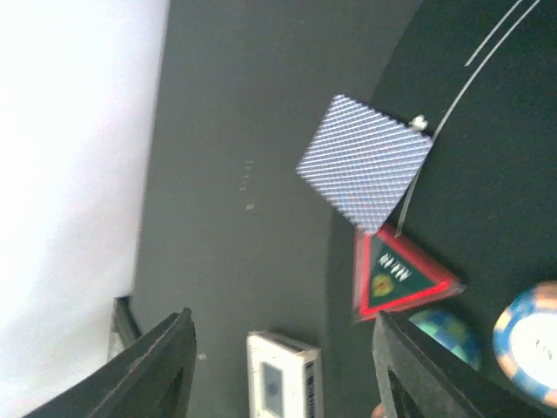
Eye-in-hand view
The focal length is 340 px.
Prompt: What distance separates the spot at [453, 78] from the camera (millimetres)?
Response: 172 millimetres

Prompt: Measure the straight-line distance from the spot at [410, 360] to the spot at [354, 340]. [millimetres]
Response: 167 millimetres

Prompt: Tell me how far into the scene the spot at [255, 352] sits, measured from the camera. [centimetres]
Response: 28.2 centimetres

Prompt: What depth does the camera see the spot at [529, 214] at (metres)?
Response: 0.149 metres

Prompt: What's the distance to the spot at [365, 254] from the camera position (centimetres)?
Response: 21.0 centimetres

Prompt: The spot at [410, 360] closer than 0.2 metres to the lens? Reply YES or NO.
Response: YES

